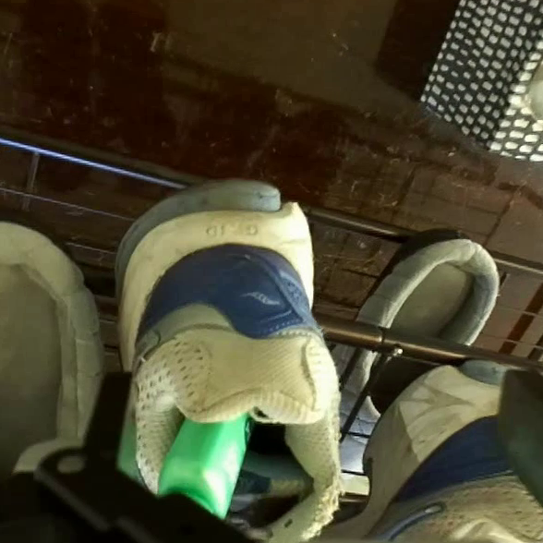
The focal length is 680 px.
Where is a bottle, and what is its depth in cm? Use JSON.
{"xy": [206, 463], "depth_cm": 23.6}
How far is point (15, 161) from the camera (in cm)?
60.4
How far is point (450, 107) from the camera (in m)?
0.569
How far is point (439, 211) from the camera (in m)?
0.686
